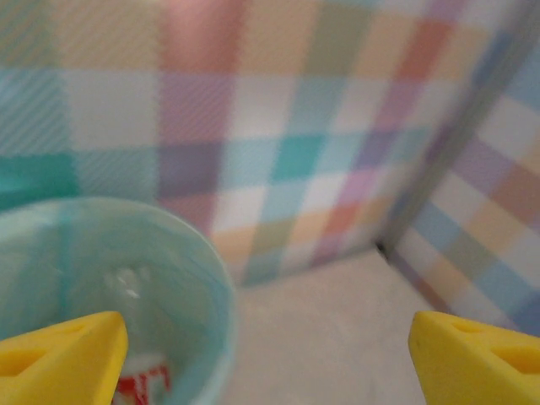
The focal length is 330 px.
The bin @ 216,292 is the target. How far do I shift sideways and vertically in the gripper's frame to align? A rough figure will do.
left: 5 centimeters, then down: 15 centimeters
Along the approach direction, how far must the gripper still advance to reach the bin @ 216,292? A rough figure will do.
18 centimeters
